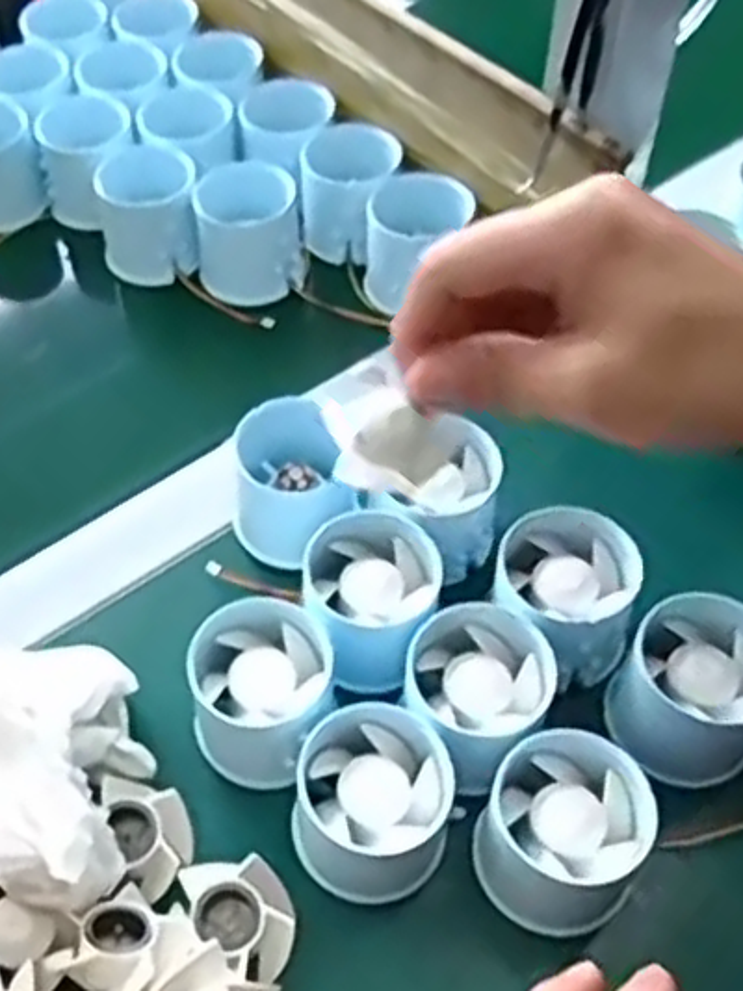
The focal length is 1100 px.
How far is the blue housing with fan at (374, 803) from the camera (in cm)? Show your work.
Endpoints: (372, 702), (372, 905)
Real size ~ 7.1 cm
Size in pixels = 905 - 702 = 203 px
Depth = focal length * real size / size in pixels = 1100 * 7.1 / 203 = 38.5 cm
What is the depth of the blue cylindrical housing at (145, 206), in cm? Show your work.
Endpoints: (147, 144), (147, 287)
Real size ~ 7.6 cm
Size in pixels = 287 - 144 = 143 px
Depth = focal length * real size / size in pixels = 1100 * 7.6 / 143 = 58.5 cm
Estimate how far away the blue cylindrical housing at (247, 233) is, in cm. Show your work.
Endpoints: (247, 160), (247, 307)
Real size ~ 7.6 cm
Size in pixels = 307 - 160 = 147 px
Depth = focal length * real size / size in pixels = 1100 * 7.6 / 147 = 56.9 cm
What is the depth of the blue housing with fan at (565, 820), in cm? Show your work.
Endpoints: (565, 728), (565, 938)
Real size ~ 7.1 cm
Size in pixels = 938 - 728 = 210 px
Depth = focal length * real size / size in pixels = 1100 * 7.1 / 210 = 37.2 cm
